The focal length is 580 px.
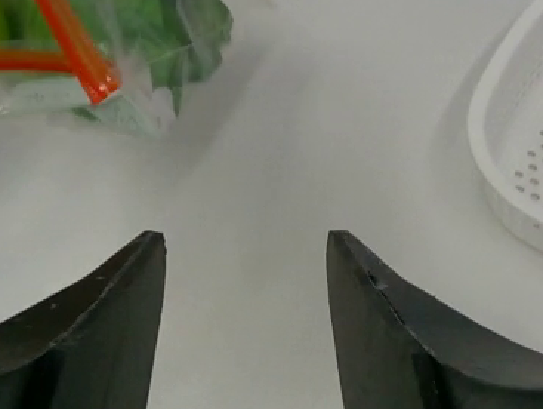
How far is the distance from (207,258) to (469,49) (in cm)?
28.9

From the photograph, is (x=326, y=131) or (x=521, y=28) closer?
(x=521, y=28)

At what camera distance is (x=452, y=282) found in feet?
1.36

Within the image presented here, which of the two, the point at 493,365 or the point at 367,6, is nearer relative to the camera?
the point at 493,365

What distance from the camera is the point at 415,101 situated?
1.596 feet

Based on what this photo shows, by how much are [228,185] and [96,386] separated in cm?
39.3

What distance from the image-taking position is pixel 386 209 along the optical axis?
0.45m

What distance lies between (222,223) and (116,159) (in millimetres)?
119

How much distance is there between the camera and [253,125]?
19.66 inches

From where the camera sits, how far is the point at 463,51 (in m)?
0.50

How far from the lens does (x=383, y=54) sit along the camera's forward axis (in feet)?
1.68

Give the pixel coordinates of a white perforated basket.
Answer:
(494,144)

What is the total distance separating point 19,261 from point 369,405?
43.4 centimetres

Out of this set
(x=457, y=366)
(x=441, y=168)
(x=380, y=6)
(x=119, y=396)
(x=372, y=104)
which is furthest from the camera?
(x=380, y=6)

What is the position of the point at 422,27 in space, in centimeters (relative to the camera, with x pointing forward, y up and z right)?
(52.1, 16.1, 13.8)

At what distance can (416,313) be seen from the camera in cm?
9.4

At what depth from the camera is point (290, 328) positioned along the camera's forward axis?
0.42 meters

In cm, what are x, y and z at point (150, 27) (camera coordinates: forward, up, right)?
(29.1, 9.1, -6.2)

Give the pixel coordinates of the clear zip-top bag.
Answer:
(104,24)
